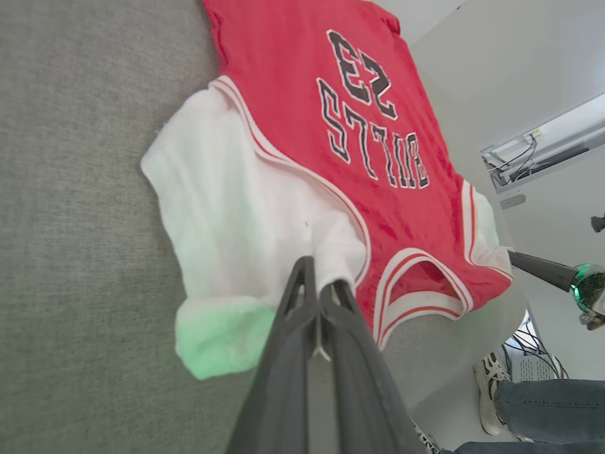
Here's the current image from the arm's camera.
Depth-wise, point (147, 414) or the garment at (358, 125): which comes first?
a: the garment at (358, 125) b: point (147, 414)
b
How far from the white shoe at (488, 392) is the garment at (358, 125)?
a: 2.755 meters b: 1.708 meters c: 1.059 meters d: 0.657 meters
c
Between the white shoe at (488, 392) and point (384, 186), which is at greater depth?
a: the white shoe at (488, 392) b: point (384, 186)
a
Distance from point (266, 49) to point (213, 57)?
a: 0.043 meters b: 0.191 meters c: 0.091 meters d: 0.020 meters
a
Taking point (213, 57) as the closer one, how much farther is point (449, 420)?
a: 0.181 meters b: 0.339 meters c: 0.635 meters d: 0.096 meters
c
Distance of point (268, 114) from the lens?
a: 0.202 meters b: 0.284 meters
a
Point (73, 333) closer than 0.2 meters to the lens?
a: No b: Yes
b
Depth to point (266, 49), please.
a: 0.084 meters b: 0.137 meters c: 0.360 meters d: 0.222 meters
d
